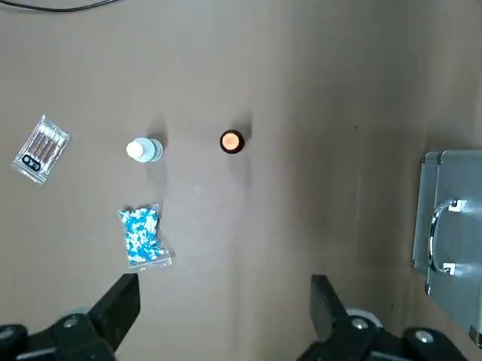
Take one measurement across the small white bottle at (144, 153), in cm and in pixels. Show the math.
Actual size ≈ 4.4 cm
Endpoints: (144, 138), (144, 162)
Size in pixels = 162 − 138 = 24 px
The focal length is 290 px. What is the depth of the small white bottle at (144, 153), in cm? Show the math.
Depth = focal length × actual size ÷ size in pixels = 290 × 4.4 ÷ 24 = 53.2 cm
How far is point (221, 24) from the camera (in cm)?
57.9
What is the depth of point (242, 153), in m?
0.606
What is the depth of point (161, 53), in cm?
58.8
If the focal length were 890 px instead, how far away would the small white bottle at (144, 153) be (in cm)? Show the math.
Depth = focal length × actual size ÷ size in pixels = 890 × 4.4 ÷ 24 = 163.2 cm
